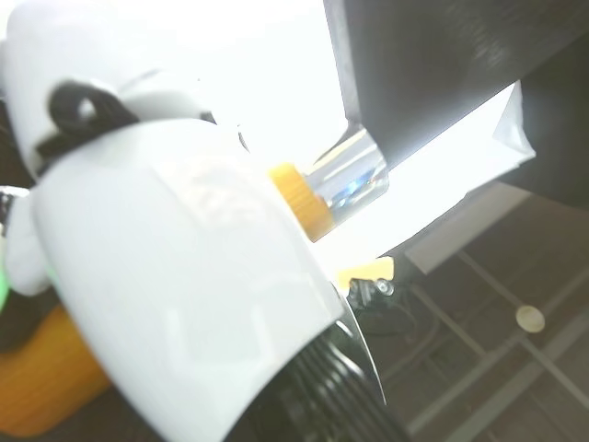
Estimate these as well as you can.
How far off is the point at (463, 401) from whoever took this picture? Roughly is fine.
Around 176 centimeters
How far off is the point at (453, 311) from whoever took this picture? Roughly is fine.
Around 206 centimeters
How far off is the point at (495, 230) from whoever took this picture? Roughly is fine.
Around 216 centimeters
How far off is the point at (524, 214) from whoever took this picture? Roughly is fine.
Around 216 centimeters
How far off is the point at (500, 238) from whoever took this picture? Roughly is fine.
Around 214 centimeters
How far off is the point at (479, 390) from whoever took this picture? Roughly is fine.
Around 178 centimeters
